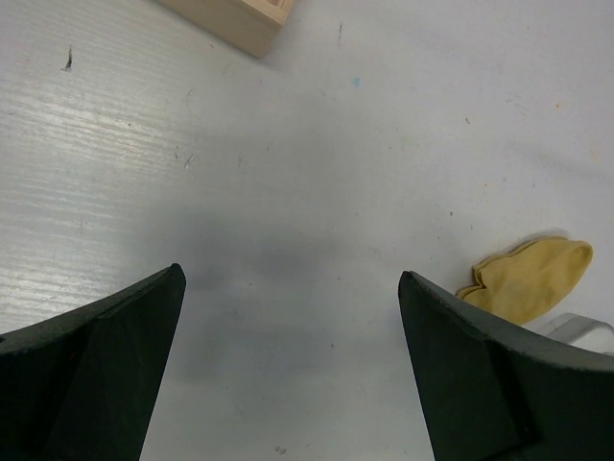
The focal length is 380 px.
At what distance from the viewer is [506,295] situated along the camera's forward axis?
31.9cm

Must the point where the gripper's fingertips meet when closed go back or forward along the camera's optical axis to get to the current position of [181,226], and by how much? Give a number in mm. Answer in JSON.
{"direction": "forward", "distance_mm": 80}

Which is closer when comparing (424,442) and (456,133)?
(456,133)

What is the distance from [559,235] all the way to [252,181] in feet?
0.995

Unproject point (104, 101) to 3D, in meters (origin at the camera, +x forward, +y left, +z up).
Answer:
(0.207, 0.112, 0.073)

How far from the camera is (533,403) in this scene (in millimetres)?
62

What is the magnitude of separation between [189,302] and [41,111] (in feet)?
0.436

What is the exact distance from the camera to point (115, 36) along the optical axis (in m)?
0.206

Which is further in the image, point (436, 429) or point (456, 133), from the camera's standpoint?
point (456, 133)

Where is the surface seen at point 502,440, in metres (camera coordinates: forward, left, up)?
(0.072, -0.038, -0.040)

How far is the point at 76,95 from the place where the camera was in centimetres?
20.2

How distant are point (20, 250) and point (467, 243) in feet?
1.026

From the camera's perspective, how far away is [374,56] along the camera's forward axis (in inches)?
10.42

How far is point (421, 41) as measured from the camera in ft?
0.910

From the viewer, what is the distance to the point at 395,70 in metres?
0.272

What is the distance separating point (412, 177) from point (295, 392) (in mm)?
182

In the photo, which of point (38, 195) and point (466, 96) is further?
point (466, 96)

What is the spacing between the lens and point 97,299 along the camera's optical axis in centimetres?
21.7

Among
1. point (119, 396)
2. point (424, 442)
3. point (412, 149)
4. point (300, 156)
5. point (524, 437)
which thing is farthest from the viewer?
point (424, 442)

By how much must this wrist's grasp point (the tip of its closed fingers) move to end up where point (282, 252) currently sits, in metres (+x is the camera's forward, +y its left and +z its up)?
(0.107, 0.010, 0.005)

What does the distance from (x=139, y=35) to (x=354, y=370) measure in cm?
26.6

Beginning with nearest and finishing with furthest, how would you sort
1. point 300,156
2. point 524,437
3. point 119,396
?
point 524,437 < point 119,396 < point 300,156

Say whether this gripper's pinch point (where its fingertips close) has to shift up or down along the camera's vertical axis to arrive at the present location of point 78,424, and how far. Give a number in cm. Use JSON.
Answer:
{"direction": "down", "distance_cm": 2.5}

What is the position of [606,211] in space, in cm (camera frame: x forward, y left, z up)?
(38.0, -30.8, 2.2)

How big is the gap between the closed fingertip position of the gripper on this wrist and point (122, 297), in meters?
0.063

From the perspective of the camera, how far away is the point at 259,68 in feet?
0.776

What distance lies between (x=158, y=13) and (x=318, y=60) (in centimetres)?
10.0
